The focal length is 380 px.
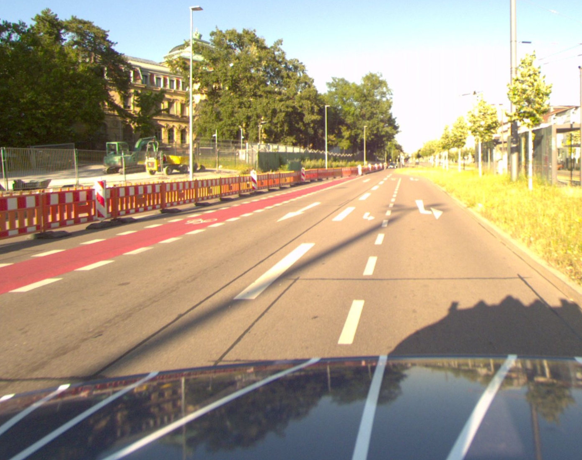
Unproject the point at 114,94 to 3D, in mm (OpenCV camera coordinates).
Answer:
(-31044, -25084, 76213)

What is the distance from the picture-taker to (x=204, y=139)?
70293mm

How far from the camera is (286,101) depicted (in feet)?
207

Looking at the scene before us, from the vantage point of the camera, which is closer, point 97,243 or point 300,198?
point 97,243

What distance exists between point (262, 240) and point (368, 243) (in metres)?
2.48

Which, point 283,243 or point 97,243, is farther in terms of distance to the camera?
point 97,243

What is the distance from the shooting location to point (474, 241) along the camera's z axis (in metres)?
7.32

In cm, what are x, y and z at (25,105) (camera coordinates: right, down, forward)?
(-2139, -1077, 3689)

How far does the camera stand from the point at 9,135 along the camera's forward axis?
3825 centimetres

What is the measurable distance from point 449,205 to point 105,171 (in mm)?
29676

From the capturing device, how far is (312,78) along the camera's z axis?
58288 millimetres

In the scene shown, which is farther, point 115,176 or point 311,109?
point 311,109

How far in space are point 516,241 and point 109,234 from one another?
1001cm

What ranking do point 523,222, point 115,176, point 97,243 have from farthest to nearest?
point 115,176, point 97,243, point 523,222

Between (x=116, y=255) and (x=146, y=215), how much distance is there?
5499 mm

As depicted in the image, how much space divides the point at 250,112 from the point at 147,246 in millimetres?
48894

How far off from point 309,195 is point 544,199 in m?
11.8

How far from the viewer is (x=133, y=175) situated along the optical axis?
33.7m

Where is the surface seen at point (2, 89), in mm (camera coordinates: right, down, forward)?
(-22922, -11960, 36547)

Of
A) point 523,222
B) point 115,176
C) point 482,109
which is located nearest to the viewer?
point 523,222

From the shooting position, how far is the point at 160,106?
71.5 meters

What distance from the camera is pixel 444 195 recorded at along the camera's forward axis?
16372mm

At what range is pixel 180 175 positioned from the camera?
33.5 m
